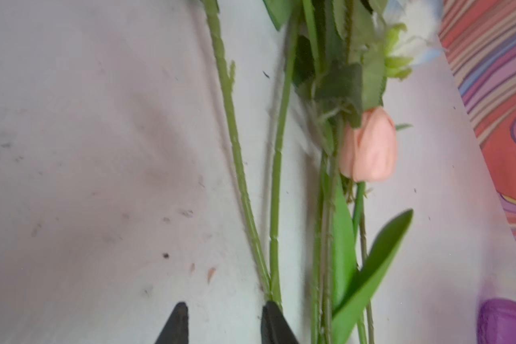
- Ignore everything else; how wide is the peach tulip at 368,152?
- 0.030 meters wide.
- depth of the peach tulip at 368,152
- It's 0.155 meters away.
